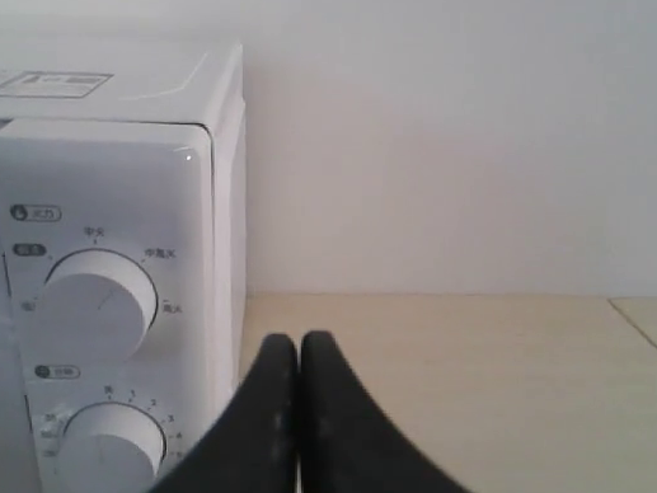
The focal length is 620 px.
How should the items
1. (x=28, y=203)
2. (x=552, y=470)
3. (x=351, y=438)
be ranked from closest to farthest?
(x=351, y=438)
(x=28, y=203)
(x=552, y=470)

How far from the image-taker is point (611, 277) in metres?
0.662

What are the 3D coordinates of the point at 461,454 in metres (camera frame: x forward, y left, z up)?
(0.454, -0.092, -0.144)

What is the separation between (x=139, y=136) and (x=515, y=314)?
0.489 m

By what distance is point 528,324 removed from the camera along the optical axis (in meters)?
0.623

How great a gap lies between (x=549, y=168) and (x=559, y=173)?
1.2cm

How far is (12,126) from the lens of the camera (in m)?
0.237

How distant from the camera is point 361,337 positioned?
0.583 m

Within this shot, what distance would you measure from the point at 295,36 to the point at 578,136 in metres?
0.277

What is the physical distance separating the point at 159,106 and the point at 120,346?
106 millimetres

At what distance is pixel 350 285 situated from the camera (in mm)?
646

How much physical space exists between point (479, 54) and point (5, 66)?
1.246 feet

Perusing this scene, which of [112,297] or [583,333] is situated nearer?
[112,297]

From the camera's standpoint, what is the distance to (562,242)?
63.9cm

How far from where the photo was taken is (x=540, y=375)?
546 mm

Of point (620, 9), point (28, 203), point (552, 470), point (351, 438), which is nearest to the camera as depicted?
point (351, 438)

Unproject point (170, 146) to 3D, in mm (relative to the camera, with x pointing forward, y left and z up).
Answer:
(238, 61, 39)

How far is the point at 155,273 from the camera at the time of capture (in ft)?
0.828

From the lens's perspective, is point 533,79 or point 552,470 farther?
point 533,79

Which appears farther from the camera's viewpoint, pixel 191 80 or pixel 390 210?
pixel 390 210

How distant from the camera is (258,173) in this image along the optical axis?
58.2 centimetres

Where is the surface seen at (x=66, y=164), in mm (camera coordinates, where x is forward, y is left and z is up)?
(232, 99, 31)

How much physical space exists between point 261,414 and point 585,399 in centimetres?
49.2
